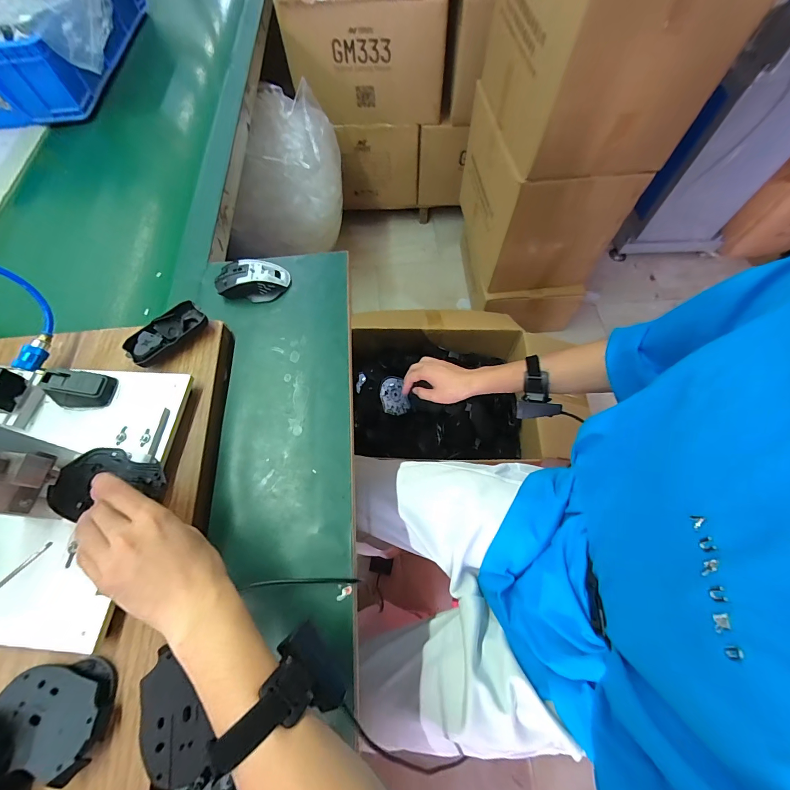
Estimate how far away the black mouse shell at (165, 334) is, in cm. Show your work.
Endpoints: (129, 358), (201, 311)
Actual size ≈ 12.1 cm
Size in the image = √((201 - 129)² + (358 - 311)²) = 86 px
Focal length ≈ 350 px
Depth = focal length · actual size / size in the image = 350 · 12.1 / 86 = 49.2 cm
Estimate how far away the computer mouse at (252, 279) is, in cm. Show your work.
Endpoints: (217, 275), (290, 286)
Actual size ≈ 11.9 cm
Size in the image = √((290 - 217)² + (286 - 275)²) = 74 px
Depth = focal length · actual size / size in the image = 350 · 11.9 / 74 = 56.3 cm
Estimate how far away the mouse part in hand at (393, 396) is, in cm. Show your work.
Endpoints: (395, 377), (395, 415)
Actual size ≈ 9.9 cm
Size in the image = 415 - 377 = 38 px
Depth = focal length · actual size / size in the image = 350 · 9.9 / 38 = 91.2 cm
